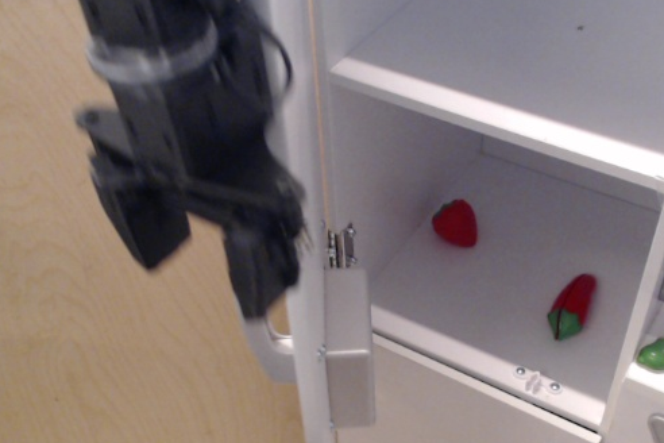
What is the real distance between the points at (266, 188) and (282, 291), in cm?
6.2
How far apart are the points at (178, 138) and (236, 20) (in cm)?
4.1
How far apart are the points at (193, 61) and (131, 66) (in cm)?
1.8
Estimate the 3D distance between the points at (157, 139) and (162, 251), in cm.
8.0
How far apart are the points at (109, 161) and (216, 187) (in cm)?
5.7
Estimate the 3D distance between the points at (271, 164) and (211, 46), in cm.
4.6
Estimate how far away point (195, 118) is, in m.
0.261
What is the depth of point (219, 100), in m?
0.268
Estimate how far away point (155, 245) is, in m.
0.332
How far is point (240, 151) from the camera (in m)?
0.283
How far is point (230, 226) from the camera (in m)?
0.292
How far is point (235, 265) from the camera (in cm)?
28.9
